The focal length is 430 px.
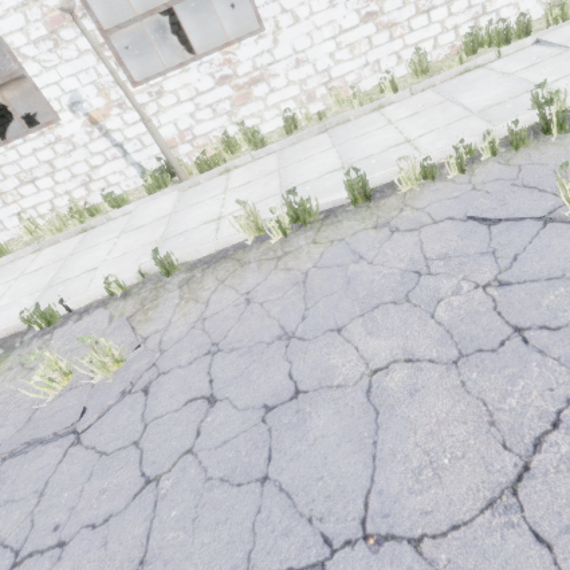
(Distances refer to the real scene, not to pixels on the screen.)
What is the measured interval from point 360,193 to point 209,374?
2.70 metres

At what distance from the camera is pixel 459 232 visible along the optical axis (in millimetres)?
3815

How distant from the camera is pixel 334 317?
3676 millimetres

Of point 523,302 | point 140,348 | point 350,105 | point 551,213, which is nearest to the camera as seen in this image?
point 523,302

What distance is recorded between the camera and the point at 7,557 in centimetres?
326

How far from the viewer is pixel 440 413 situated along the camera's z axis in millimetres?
2553

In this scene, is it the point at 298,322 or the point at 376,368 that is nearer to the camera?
the point at 376,368

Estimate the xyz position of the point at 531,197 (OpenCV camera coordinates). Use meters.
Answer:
(2.29, -0.81, 3.69)

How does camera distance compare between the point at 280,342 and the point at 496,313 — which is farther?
the point at 280,342

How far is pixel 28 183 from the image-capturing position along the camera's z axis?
9926 mm

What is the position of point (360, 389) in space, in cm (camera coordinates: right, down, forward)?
(54, 72, 297)

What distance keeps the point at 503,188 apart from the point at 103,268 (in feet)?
18.2

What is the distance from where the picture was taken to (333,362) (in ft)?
10.7

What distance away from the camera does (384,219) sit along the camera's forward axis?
4561mm

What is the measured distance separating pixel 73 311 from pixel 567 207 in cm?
591

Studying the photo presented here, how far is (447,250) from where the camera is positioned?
12.1ft

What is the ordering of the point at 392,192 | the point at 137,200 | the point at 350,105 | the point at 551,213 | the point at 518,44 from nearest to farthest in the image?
the point at 551,213 → the point at 392,192 → the point at 518,44 → the point at 350,105 → the point at 137,200

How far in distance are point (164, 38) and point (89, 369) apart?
15.7m

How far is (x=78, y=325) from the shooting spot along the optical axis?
5523 mm

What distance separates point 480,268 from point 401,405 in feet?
4.54

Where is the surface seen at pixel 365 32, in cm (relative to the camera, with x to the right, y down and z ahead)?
(164, -507, 826)

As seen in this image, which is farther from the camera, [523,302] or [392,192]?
[392,192]

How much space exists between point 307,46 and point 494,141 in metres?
5.41
